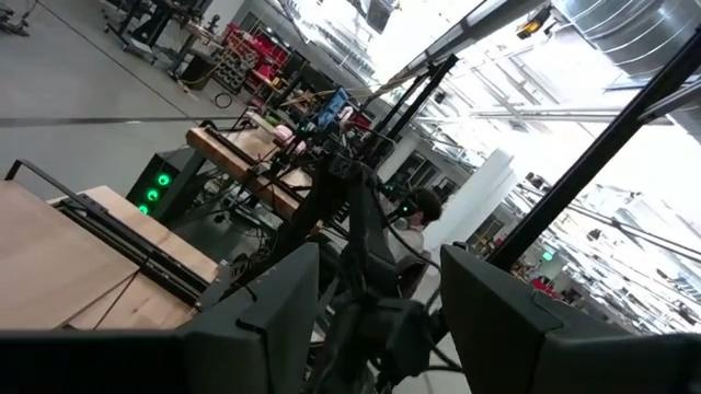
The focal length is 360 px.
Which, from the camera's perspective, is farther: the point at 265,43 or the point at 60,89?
the point at 265,43

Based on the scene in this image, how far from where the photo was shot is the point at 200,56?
5.227 m

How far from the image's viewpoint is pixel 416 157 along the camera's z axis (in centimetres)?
507.2

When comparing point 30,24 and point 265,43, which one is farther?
point 265,43

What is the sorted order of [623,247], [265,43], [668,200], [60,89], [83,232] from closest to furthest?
1. [83,232]
2. [60,89]
3. [668,200]
4. [623,247]
5. [265,43]

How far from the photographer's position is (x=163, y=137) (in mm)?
3682

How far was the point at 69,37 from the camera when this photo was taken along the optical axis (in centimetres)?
414.0

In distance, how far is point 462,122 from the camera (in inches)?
203.16

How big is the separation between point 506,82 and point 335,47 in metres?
2.410

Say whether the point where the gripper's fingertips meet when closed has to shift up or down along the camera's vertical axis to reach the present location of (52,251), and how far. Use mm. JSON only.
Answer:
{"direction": "down", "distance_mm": 42}

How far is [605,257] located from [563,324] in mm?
5339

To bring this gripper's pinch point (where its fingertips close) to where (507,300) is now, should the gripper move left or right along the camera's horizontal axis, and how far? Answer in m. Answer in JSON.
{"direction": "right", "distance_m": 0.020}

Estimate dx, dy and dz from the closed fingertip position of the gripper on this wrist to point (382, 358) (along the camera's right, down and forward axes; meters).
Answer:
(0.026, 0.173, 0.318)

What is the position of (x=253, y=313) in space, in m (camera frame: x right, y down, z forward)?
(-0.018, 0.020, 0.064)

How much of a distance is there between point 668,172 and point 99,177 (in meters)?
4.732

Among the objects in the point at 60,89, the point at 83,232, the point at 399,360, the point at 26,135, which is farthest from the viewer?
the point at 60,89

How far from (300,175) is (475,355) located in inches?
86.72

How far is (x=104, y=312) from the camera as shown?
0.566 meters

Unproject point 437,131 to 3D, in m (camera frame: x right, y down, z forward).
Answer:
(1.257, -1.011, 5.259)

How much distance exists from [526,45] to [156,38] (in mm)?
4990

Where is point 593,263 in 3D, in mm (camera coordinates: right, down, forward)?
(3076, 810, 4496)

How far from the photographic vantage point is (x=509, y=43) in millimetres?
3785

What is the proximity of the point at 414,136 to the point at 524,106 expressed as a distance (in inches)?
58.38

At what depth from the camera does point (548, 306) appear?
6.6cm

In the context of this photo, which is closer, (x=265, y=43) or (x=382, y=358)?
(x=382, y=358)

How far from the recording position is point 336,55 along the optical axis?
5.128 meters

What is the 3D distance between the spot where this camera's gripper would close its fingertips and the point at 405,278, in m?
0.437
